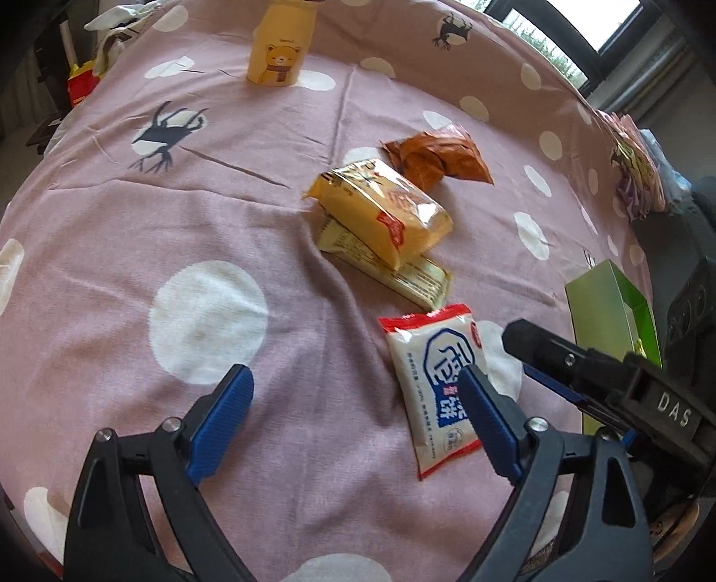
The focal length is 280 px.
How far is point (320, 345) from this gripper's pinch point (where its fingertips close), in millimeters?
28

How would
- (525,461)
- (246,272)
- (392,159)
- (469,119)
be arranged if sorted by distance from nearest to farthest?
(525,461)
(246,272)
(392,159)
(469,119)

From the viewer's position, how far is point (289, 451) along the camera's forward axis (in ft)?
0.382

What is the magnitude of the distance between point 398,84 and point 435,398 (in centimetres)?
45.0

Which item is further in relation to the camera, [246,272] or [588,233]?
[588,233]

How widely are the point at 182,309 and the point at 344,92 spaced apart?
0.308m

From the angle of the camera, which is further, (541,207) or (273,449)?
(541,207)

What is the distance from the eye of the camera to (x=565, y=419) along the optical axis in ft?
0.604

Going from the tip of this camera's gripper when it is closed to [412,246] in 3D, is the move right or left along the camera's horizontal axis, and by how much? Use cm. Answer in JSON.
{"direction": "right", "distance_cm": 3.3}

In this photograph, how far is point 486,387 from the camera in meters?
0.090

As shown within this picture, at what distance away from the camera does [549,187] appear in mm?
389

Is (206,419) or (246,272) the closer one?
(206,419)

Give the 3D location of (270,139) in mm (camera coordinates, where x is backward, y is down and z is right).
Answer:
(-202, -132, -77)

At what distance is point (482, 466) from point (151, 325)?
0.715 ft

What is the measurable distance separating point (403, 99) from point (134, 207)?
364 millimetres

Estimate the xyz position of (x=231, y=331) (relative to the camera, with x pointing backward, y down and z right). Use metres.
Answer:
(-0.134, 0.021, -0.068)

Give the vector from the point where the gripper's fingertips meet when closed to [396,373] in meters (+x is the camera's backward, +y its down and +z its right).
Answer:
(-0.018, 0.010, 0.021)

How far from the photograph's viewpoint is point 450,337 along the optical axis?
0.159 m

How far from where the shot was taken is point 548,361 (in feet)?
0.333

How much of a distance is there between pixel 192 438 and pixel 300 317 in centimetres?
9.7

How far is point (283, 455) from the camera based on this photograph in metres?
0.114

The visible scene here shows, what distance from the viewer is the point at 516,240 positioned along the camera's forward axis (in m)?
0.265

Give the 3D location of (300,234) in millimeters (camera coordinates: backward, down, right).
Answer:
(-172, -37, -38)

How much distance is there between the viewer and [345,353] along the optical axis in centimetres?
15.1

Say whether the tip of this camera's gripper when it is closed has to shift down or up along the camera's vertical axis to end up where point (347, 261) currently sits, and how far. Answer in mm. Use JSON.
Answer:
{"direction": "up", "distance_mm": 55}

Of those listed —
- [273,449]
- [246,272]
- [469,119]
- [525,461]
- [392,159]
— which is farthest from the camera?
[469,119]

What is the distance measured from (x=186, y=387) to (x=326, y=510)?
9.4cm
